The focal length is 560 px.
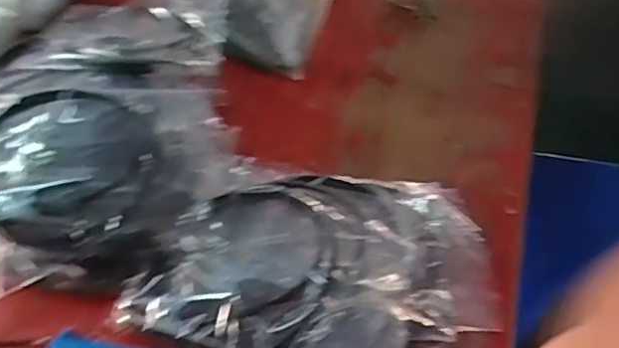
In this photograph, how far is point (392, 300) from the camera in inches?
26.12

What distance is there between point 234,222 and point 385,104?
14.52 inches

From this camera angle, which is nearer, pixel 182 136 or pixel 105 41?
pixel 182 136

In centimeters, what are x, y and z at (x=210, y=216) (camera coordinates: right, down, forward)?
(-12.2, 5.2, 70.6)

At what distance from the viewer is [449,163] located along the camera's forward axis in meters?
0.875

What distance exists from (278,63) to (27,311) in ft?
1.704

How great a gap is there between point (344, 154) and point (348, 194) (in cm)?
13.1

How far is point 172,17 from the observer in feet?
3.334

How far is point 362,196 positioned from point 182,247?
0.813 feet

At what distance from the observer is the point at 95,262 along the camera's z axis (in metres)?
0.666

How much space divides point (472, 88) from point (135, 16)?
0.609 metres

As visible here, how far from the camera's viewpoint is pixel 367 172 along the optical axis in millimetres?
883

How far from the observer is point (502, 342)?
2.166 ft

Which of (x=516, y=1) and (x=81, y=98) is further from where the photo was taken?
(x=516, y=1)

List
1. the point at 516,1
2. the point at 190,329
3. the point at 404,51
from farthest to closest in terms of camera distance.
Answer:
the point at 516,1 → the point at 404,51 → the point at 190,329

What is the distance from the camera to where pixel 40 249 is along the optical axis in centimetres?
65.3

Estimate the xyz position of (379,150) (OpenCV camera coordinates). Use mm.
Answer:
(112, -38, 891)

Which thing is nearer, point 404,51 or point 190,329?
point 190,329

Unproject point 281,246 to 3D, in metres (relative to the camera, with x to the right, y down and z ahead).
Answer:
(-0.033, 0.089, 0.700)

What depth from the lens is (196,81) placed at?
88.3 centimetres

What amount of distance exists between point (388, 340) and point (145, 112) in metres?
0.466

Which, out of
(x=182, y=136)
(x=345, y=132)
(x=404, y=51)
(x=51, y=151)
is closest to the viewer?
(x=51, y=151)

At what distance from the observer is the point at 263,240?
27.72 inches
